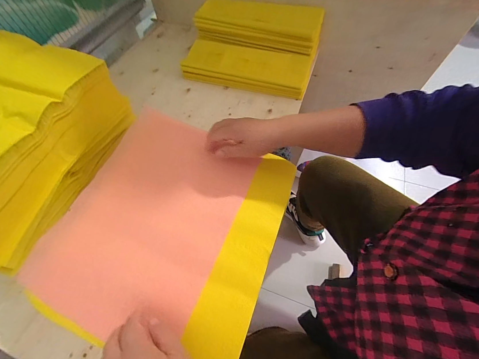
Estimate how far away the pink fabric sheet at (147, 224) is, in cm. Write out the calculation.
Edges: (198, 128), (89, 333)
Real size ≈ 38.6 cm
Size in pixels = √((198 − 89)² + (333 − 128)²) = 232 px
Focal length ≈ 210 px
Distance from the camera = focal length × real size ÷ size in pixels = 210 × 38.6 ÷ 232 = 34.9 cm
